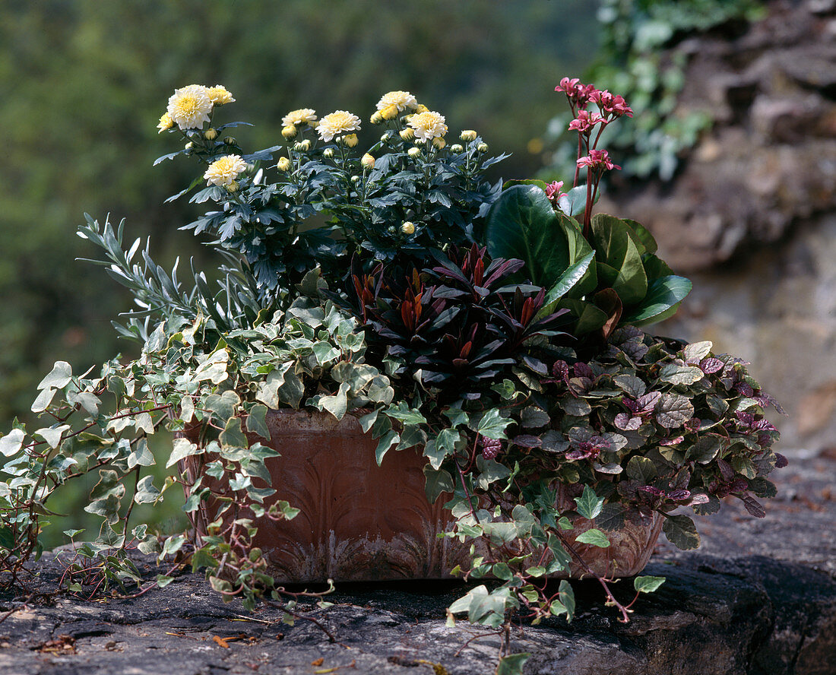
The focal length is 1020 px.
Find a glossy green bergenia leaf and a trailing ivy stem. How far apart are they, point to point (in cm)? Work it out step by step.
Glossy green bergenia leaf: pixel (536, 236), depth ≈ 108.5 cm
Trailing ivy stem: pixel (596, 576), depth ≈ 96.3 cm
Offset in the image plane ≈ 33.5 cm
Depth offset = 108.5 − 96.3 = 12.2 cm
Total distance = √(offset in the image plane² + depth offset²) = √(33.5² + 12.2²) = 35.7 cm
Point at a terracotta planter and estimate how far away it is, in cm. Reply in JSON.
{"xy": [375, 510], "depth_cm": 103.9}
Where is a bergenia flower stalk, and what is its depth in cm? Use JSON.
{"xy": [587, 131], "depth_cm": 102.6}
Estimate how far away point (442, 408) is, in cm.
99.9
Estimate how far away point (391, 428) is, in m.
0.976
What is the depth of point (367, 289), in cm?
101.0
